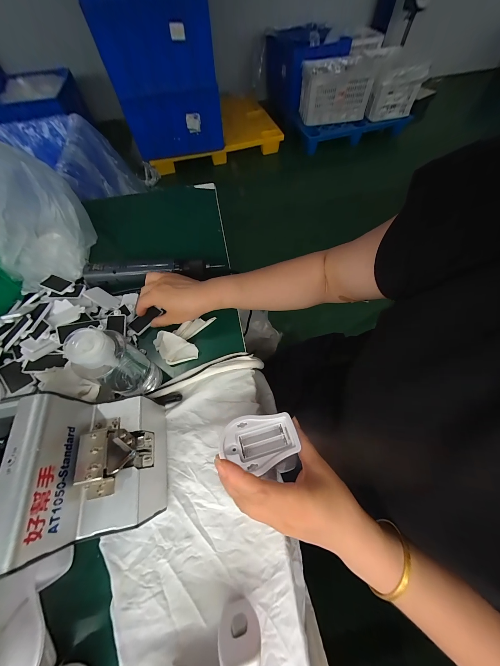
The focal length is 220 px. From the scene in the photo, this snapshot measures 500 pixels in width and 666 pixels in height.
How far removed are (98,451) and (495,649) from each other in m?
0.389

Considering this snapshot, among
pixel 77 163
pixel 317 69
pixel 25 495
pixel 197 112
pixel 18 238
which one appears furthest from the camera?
pixel 317 69

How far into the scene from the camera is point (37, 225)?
15.95 inches

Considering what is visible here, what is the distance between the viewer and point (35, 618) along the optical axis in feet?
0.662

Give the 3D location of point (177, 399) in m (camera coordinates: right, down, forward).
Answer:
(-0.107, 0.098, 0.330)

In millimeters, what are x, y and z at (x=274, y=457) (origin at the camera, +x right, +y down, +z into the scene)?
(27, 137, 246)

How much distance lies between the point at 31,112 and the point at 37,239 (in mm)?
1745

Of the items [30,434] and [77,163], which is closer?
[30,434]

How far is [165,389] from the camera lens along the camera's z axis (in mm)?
331

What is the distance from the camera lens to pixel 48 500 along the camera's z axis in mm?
187

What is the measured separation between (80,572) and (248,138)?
2.363 metres

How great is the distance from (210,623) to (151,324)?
37.7 cm

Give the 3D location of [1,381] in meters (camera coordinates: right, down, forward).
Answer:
(-0.363, 0.071, 0.325)

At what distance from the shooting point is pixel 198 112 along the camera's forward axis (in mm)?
1516

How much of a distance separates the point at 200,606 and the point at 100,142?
128.7 centimetres

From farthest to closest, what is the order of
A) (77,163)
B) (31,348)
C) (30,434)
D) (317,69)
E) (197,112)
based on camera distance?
1. (317,69)
2. (197,112)
3. (77,163)
4. (31,348)
5. (30,434)

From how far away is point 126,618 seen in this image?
0.762ft

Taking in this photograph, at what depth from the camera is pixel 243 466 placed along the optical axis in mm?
239

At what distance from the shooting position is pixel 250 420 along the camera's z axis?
0.267 meters

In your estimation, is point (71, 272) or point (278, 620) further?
point (71, 272)

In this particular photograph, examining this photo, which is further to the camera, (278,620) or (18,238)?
(18,238)

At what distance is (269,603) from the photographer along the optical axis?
235mm

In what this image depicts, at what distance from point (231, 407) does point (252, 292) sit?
0.181 meters
